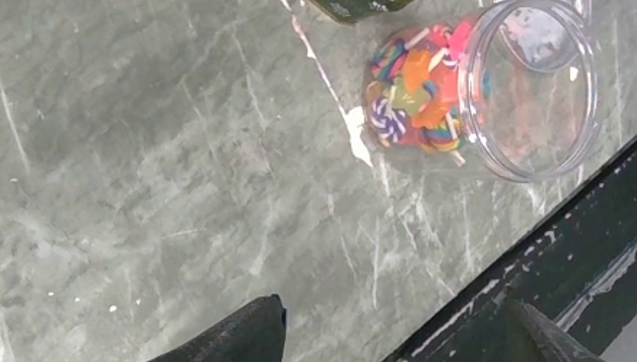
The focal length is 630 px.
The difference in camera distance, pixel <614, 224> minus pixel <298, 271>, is 11 cm.
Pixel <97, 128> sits 29 cm from the camera.
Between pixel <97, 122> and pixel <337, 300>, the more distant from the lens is pixel <337, 300>.
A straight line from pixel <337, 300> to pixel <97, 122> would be 15 cm long.
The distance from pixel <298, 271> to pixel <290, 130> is 7 cm.
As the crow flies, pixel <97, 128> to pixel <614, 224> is 35 cm.
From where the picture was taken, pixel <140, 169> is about 30 cm away.
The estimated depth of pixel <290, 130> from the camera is 33 cm.
